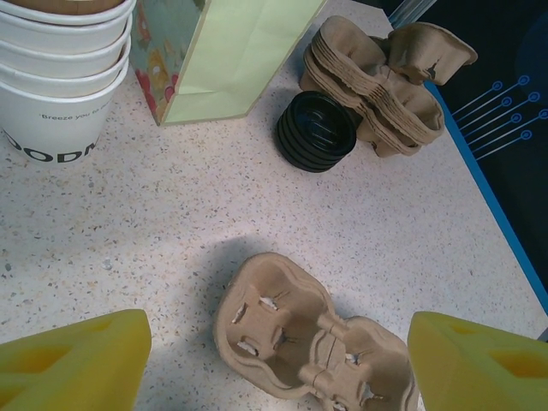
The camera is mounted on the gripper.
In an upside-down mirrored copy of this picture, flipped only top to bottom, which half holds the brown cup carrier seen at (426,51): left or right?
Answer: right
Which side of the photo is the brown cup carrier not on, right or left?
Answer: left
